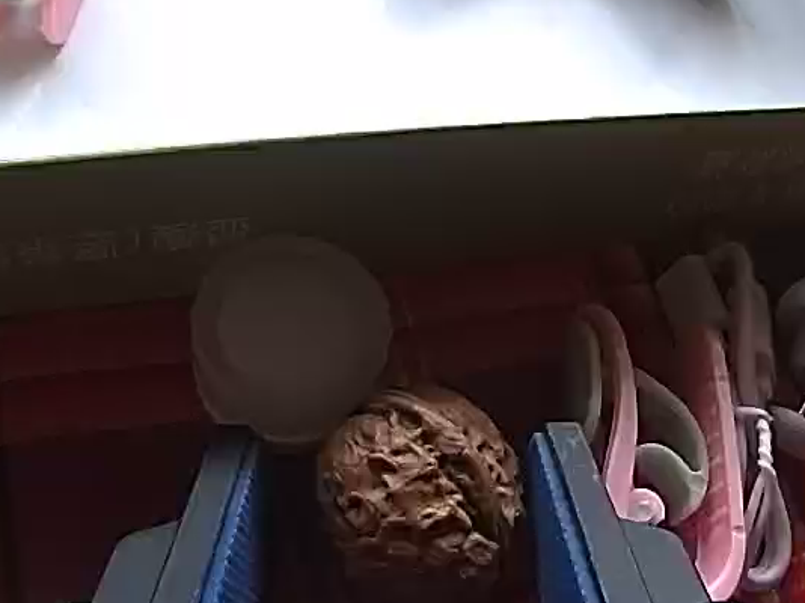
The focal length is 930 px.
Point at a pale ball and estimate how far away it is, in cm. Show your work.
Position in the image: (293, 339)
Endpoints: (256, 434), (320, 242)
Apparent size = √((320 − 256)² + (434 − 242)²) = 202 px
True size ≈ 2.8 cm
Depth = focal length × true size ÷ apparent size = 930 × 2.8 ÷ 202 = 12.9 cm
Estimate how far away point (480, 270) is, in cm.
15.5
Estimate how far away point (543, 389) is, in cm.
14.4
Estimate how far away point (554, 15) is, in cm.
19.7
